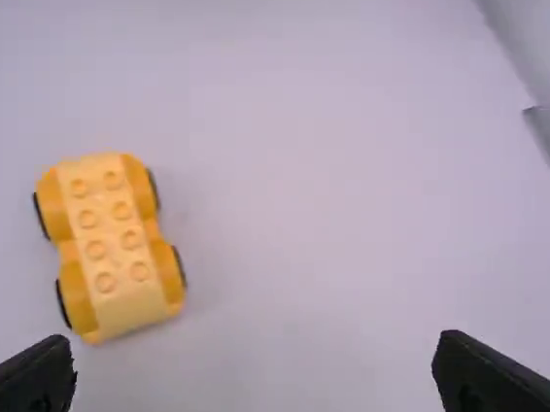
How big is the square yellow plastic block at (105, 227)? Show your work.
Real size: about 9.0 cm
Edge pixels: (87, 156), (132, 329)
Size in pixels = sqrt((132 - 87)^2 + (329 - 156)^2) = 179 px
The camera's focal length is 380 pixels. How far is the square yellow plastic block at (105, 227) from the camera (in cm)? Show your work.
Depth = focal length * real size / size in pixels = 380 * 9.0 / 179 = 19.1 cm
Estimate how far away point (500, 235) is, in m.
0.31
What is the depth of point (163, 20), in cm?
28.1
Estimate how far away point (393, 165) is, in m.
0.30
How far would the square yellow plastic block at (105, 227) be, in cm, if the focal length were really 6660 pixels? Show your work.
Depth = focal length * real size / size in pixels = 6660 * 9.0 / 179 = 334.9 cm
